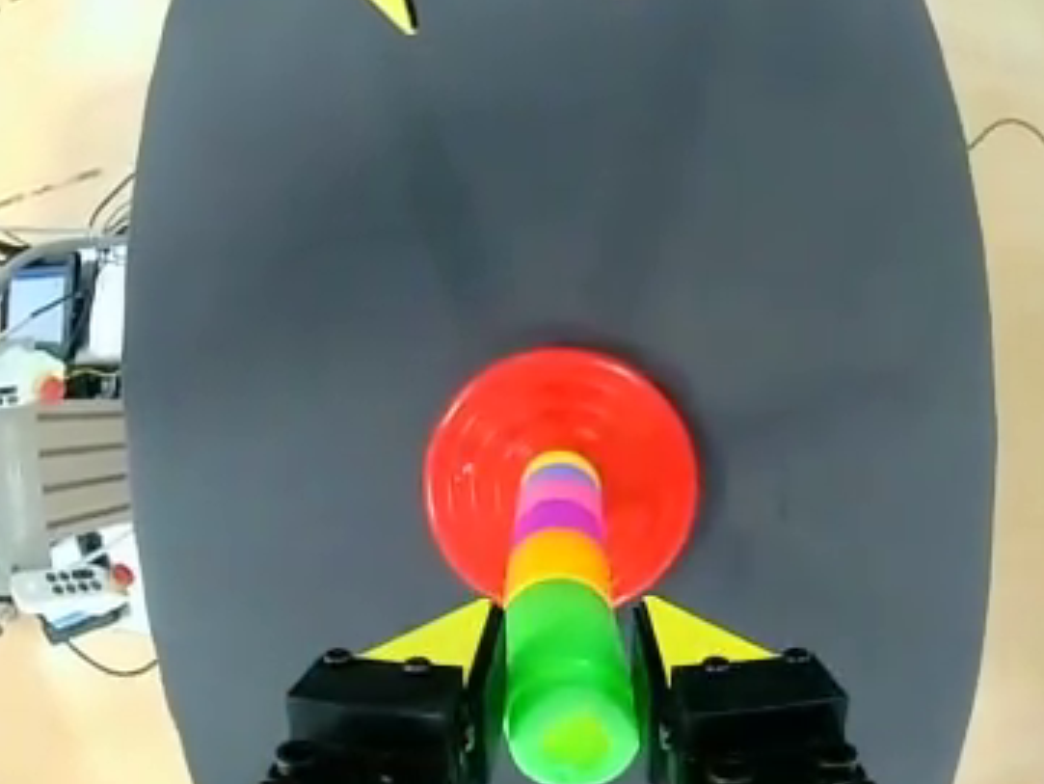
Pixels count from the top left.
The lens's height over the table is 390 millimetres.
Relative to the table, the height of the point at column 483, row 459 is 22 millimetres.
